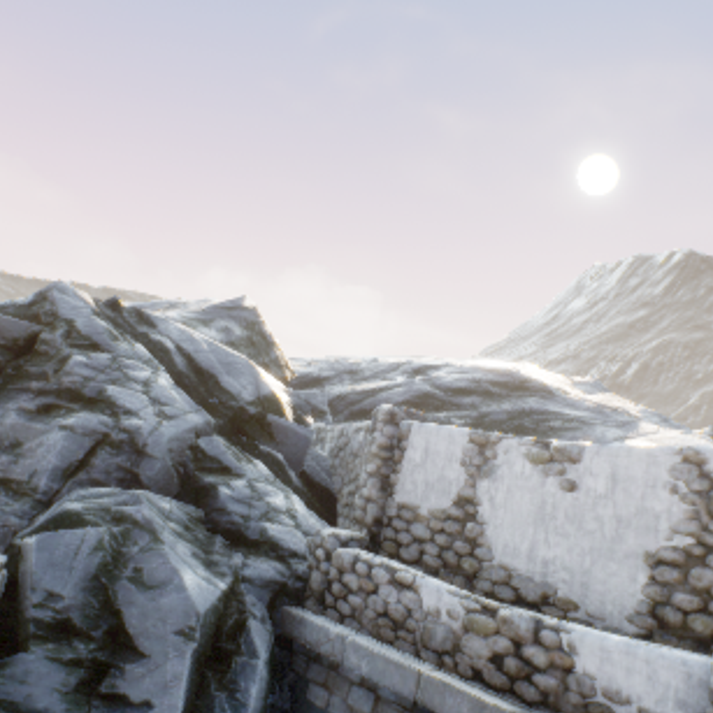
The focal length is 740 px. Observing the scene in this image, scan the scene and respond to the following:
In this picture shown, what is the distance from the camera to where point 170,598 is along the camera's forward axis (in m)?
9.93

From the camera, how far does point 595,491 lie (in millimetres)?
8821

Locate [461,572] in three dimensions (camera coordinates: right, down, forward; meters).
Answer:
(1.45, 3.00, 10.14)

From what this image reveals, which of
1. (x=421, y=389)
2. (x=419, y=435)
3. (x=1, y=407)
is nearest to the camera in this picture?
(x=419, y=435)

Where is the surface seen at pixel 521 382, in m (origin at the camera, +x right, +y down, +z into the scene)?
(5.48, 0.92, 24.38)

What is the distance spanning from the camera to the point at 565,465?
9.24 metres

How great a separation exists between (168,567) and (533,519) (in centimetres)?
492

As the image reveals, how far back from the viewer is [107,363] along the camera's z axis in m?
13.0

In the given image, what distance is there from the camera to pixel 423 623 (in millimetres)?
9203

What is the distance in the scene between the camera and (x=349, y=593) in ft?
34.1

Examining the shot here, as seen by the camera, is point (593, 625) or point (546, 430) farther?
point (546, 430)

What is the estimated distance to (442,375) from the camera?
76.4 feet

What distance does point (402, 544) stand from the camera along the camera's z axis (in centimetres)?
1113

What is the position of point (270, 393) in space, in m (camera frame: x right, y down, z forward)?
(-1.67, 0.78, 14.66)

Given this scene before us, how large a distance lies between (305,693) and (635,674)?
4.96 meters

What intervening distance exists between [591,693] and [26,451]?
9026 mm

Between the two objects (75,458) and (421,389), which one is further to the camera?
(421,389)

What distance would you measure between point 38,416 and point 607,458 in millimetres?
8933

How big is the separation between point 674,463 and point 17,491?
9471 mm

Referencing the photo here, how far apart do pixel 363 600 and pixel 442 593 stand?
147 cm

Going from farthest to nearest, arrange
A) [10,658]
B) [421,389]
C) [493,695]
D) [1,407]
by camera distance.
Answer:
1. [421,389]
2. [1,407]
3. [10,658]
4. [493,695]

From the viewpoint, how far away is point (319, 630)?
1016 centimetres

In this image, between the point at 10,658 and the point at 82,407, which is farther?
the point at 82,407
